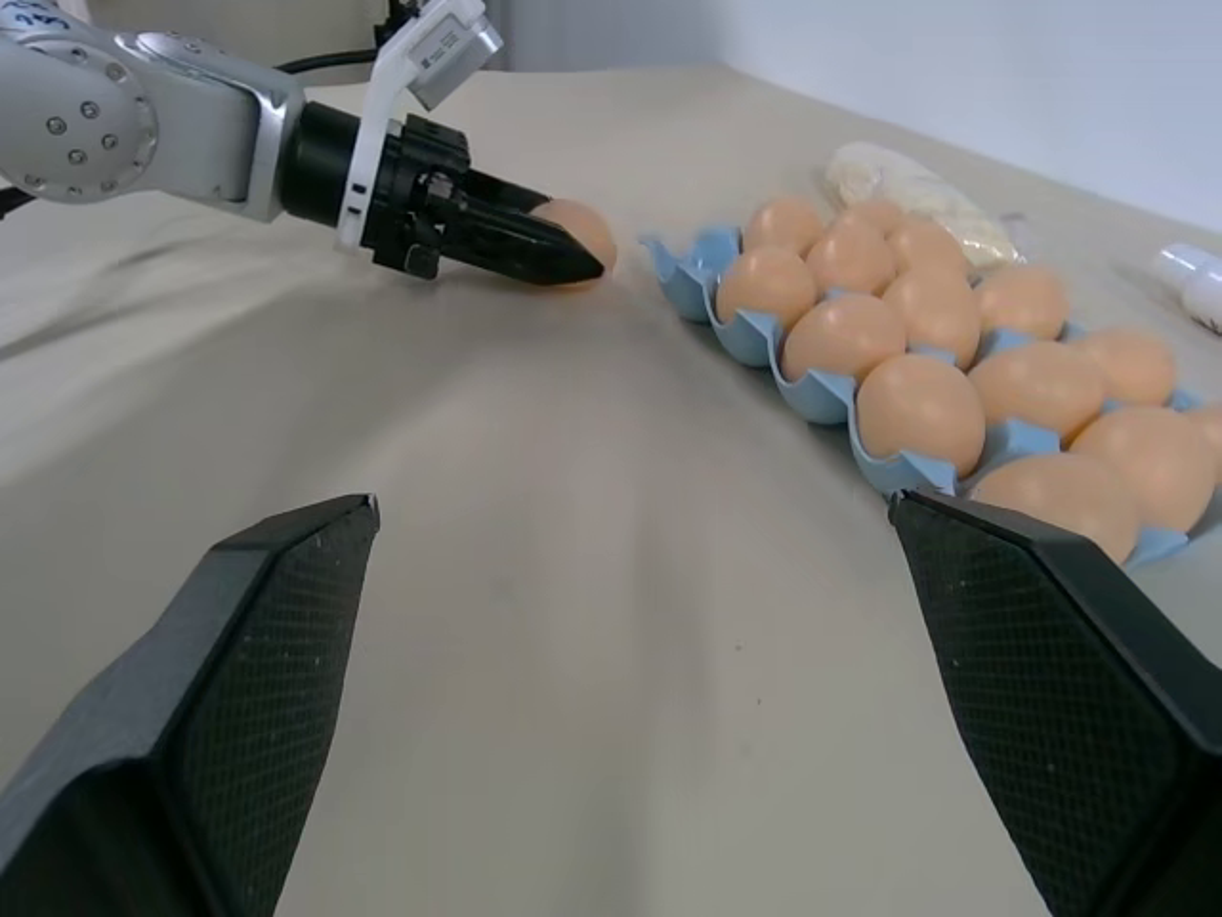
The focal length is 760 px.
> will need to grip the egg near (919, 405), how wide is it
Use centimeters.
approx. 4.5 centimeters
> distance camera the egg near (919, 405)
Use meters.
approx. 0.274 meters
